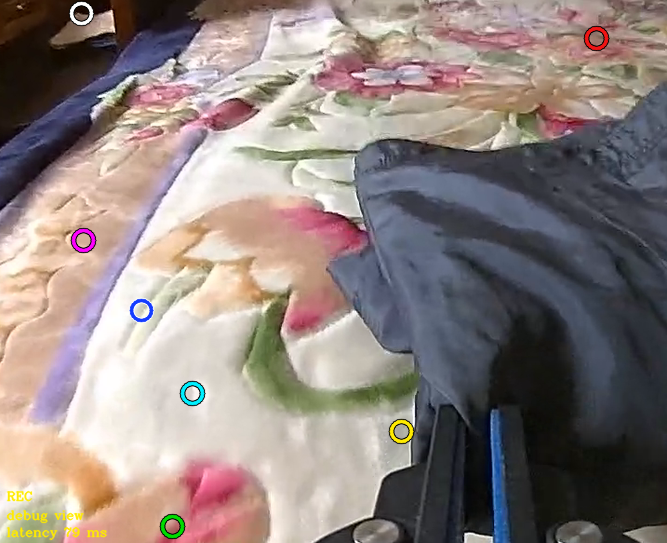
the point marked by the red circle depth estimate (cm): 92.3
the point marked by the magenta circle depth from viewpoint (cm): 37.9
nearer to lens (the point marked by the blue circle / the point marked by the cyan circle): point marked by the cyan circle
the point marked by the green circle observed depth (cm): 17.8
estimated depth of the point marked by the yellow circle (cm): 21.3
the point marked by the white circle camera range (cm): 152.8
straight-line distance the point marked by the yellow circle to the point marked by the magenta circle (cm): 27.3
